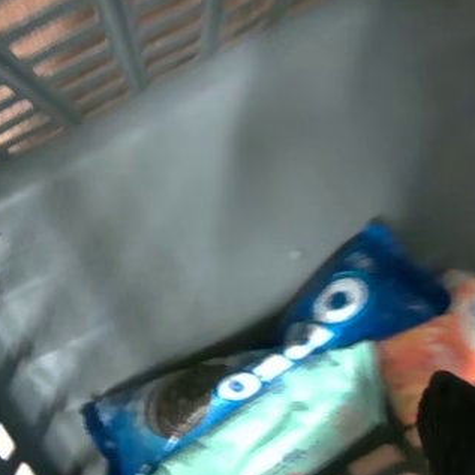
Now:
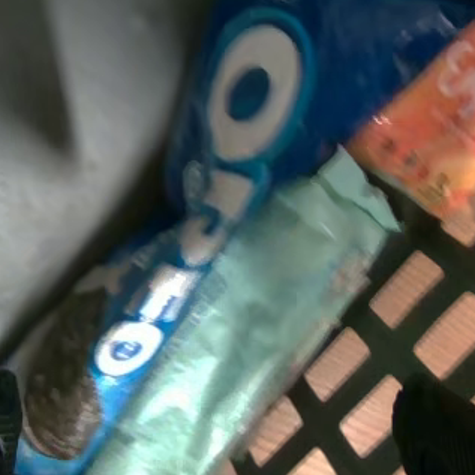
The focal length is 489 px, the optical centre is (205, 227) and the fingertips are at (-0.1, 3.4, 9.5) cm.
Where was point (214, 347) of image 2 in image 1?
[270, 415]
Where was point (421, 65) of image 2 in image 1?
[411, 325]
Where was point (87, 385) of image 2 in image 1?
[206, 399]
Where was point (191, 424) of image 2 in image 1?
[238, 455]
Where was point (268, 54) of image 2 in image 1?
[351, 290]
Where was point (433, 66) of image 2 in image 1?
[416, 329]
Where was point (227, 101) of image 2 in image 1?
[327, 299]
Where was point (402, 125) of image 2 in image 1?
[397, 353]
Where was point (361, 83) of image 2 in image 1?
[385, 317]
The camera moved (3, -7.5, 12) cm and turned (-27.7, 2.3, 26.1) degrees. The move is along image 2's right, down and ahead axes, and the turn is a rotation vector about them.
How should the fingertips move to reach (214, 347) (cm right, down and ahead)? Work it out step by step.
In image 1: (270, 415)
Lens distortion: small
Without the rotation = (270, 415) rotated by (27.7, -2.3, -26.1) degrees = (268, 137)
Disparity in y = 137 - 347 = -210 px
Pixels from centre = 137 - 227 = -90 px
Depth = (focal length * move down - pixels from centre * move ahead) / disparity = (489 * (-7.5) - (-90) * 12) / (-210) = (-3667.5 - (-1080)) / (-210) = -2587.5 / (-210) = 12.3 cm
Right of the camera = (x - centre x) * depth / focal length = (214 - 205) * 12.3 / 489 = 0.2 cm
Down from the camera = (y - centre y) * depth / focal length = (347 - 227) * 12.3 / 489 = 3.0 cm
Offset = (right, down, depth) - fingertips = (0.2, 3.0, 12.3) - (-0.1, 3.4, 9.5) = (0.3, -0.4, 2.8) cm
Is that point where the fingertips would close? no
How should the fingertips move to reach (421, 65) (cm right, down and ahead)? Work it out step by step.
In image 1: (411, 325)
Lens distortion: small
Without the rotation = (411, 325) rotated by (27.7, -2.3, -26.1) degrees = (369, -12)
Disparity in y = -12 - 65 = -77 px
Pixels from centre = -12 - 227 = -239 px
Depth = (focal length * move down - pixels from centre * move ahead) / disparity = (489 * (-7.5) - (-239) * 12) / (-77) = (-3667.5 - (-2868)) / (-77) = -799.5 / (-77) = 10.4 cm
Right of the camera = (x - centre x) * depth / focal length = (421 - 205) * 10.4 / 489 = 4.6 cm
Down from the camera = (y - centre y) * depth / focal length = (65 - 227) * 10.4 / 489 = -3.4 cm
Offset = (right, down, depth) - fingertips = (4.6, -3.4, 10.4) - (-0.1, 3.4, 9.5) = (4.7, -6.8, 0.9) cm
Is that point where the fingertips would close? no
